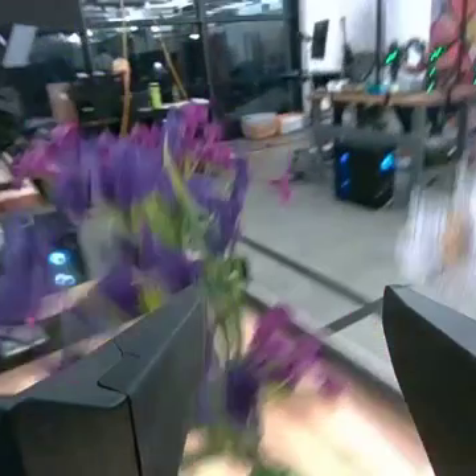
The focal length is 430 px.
Input: Assuming x increases rightward, does the magenta bouquet located at (x=156, y=183) have a larger x-coordinate than the image's centre pixel?
Output: no
Input: To get the magenta bouquet located at (x=156, y=183) closer to the gripper, should someone slide it left or right in the camera image?
Output: right
